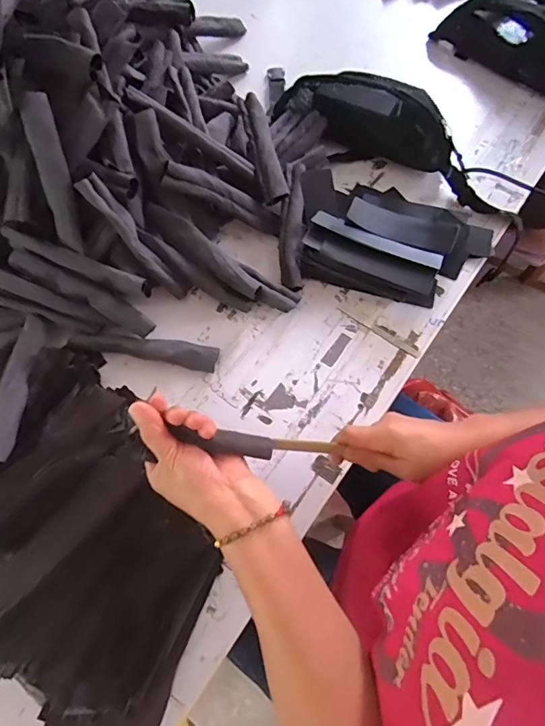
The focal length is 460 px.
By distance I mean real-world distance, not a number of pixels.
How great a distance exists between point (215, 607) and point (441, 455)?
28.5 centimetres

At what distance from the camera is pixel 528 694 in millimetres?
216

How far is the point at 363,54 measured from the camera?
3.292 feet

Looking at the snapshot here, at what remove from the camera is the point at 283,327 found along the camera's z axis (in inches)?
24.37

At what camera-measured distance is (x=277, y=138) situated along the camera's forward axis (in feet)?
2.246

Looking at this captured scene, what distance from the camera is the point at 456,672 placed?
25.1 centimetres

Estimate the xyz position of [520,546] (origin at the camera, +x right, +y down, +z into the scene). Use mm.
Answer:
(143, 105, 271)

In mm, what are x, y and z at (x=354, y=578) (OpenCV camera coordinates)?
(81, 210, 463)

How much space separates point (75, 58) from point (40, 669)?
0.606 metres

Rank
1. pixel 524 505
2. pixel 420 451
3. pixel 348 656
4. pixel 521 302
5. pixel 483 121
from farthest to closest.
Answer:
pixel 521 302
pixel 483 121
pixel 420 451
pixel 348 656
pixel 524 505

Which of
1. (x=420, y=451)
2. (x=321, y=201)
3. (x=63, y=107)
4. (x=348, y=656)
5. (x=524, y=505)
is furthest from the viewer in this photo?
(x=321, y=201)

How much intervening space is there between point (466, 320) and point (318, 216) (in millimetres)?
1050

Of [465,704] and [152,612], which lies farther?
[152,612]

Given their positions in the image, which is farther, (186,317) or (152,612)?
(186,317)

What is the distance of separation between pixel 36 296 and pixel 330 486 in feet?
1.387

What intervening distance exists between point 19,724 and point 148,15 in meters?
0.902

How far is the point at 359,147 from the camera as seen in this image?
715mm

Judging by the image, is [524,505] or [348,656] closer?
[524,505]

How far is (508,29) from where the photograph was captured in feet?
2.500

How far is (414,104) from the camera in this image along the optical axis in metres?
0.650

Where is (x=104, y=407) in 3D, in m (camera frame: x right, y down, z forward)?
(-0.197, 0.051, 0.549)

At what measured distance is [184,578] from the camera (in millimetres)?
452

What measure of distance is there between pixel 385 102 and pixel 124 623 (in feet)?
2.377
